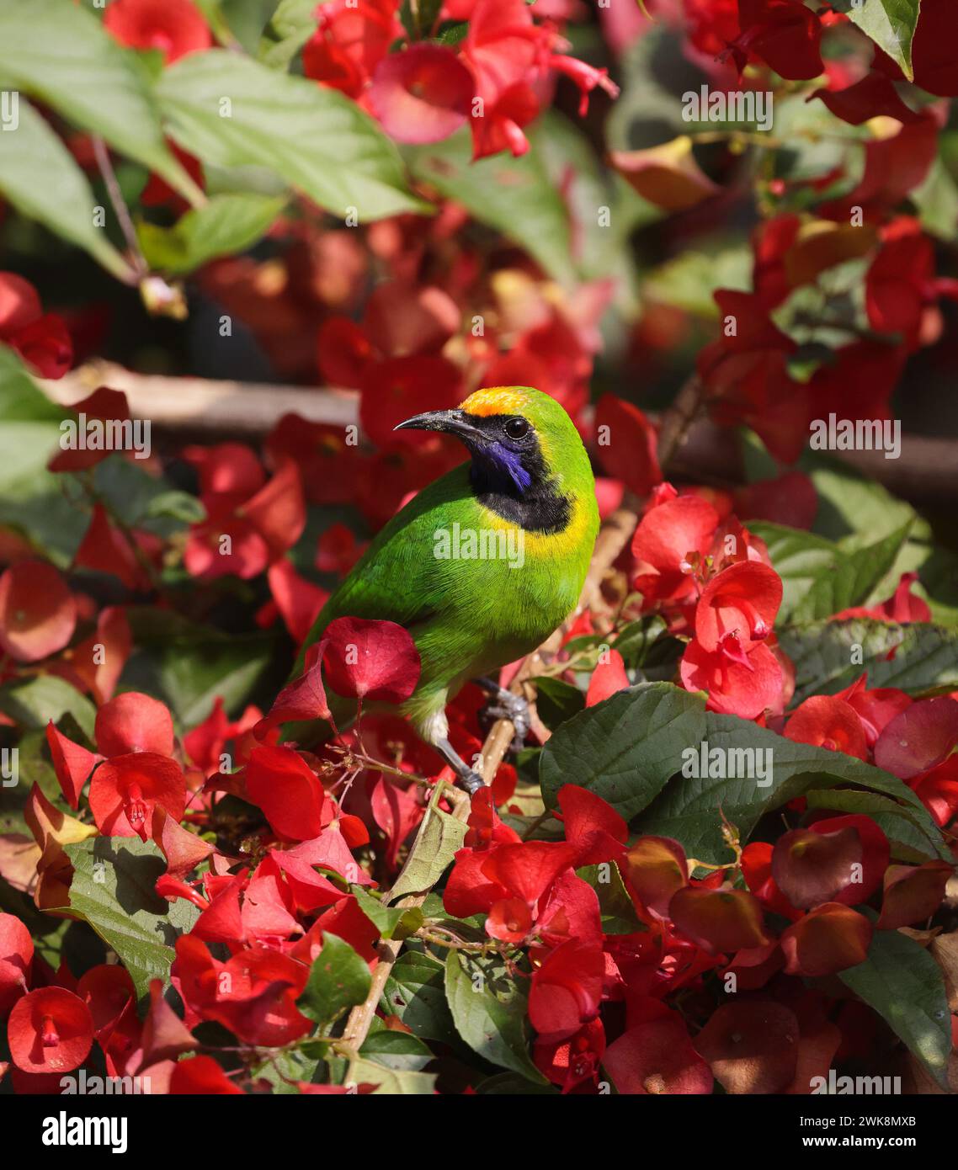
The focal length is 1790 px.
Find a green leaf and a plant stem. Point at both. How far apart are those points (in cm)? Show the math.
Green leaf: at (753, 800), depth: about 41.9 cm
Plant stem: at (119, 207), depth: about 57.3 cm
Gap in the image plane: about 24.8 cm
Depth gap = 57.3 - 41.9 = 15.4 cm
Total distance = sqrt(gap in the image plane^2 + depth gap^2) = sqrt(24.8^2 + 15.4^2) = 29.2 cm
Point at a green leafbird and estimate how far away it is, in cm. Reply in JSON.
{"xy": [480, 551], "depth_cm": 50.8}
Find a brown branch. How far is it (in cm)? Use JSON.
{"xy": [490, 761], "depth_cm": 45.9}
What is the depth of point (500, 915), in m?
0.407
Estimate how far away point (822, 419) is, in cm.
59.5
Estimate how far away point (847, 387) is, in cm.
59.6
